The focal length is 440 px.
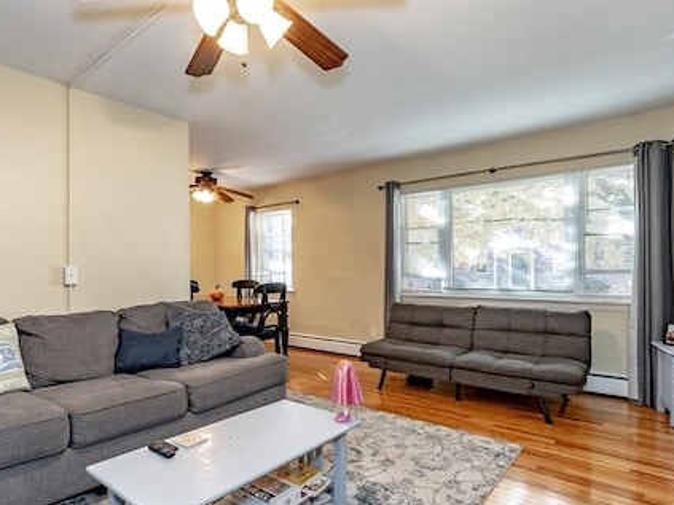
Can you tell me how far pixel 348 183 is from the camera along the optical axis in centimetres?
592

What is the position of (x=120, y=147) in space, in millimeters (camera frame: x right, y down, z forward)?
(-1716, -822, 3356)

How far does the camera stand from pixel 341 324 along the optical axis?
233 inches

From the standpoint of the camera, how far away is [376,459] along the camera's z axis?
8.69ft

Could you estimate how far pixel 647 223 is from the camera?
390 cm

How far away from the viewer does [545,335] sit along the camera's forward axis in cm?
399

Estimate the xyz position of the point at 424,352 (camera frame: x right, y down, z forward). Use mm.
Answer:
(754, 902, 3981)

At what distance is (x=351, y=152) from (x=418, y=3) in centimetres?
273

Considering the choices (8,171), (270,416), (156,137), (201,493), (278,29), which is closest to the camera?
(201,493)

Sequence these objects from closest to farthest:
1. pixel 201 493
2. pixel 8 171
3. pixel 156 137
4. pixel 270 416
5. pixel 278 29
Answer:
pixel 201 493 < pixel 278 29 < pixel 270 416 < pixel 8 171 < pixel 156 137

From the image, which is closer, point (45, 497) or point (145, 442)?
point (45, 497)

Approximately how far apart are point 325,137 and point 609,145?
8.18 ft

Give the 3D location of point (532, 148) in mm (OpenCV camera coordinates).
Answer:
(1854, -982, 4565)

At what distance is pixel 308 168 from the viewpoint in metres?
5.66

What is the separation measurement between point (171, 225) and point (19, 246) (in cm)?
119

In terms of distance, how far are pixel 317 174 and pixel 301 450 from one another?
183 inches

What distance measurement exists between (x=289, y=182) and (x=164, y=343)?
400 centimetres

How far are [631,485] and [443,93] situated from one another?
2711mm

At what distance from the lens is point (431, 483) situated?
7.81 ft

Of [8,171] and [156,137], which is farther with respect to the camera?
[156,137]

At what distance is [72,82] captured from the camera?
2.99m

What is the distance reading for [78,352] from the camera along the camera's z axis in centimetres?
253
